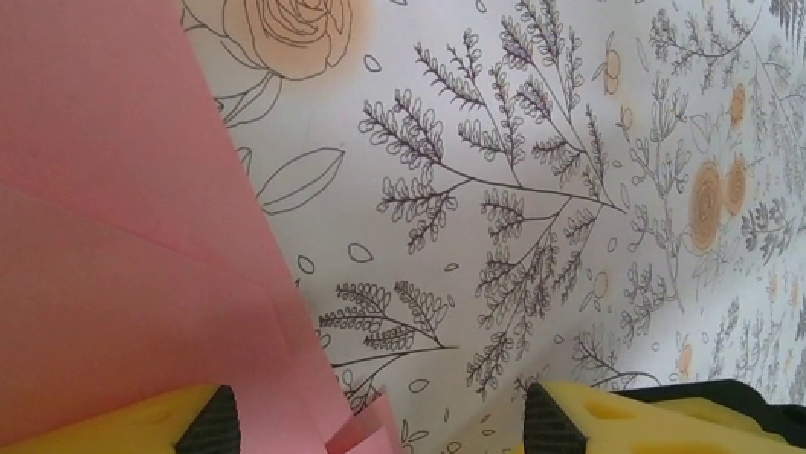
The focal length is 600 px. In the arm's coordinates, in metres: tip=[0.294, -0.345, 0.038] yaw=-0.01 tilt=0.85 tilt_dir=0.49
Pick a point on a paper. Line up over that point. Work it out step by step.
Paper: at (60, 205)
Going straight down, the gripper lands at: (307, 376)
Gap right in the picture ~ -0.039 m
Gap up in the picture ~ 0.035 m
Picture right, in the arm's axes = (cos(yaw), sin(yaw)) = (cos(-0.01), sin(-0.01)) = (1.000, -0.010)
Picture up, in the arm's axes = (-sin(yaw), cos(yaw)) = (0.010, 1.000)
Move = gap right * picture right + gap up * picture up = -0.039 * (1.000, -0.010) + 0.035 * (0.010, 1.000) = (-0.039, 0.035) m
Goal = tip + move = (0.294, -0.345) + (-0.039, 0.035) = (0.255, -0.310) m
Length of the move = sqrt((-0.039)**2 + 0.035**2) = 0.052 m
Lined up to begin with (within 0.02 m)? 0.052 >= 0.02, so no
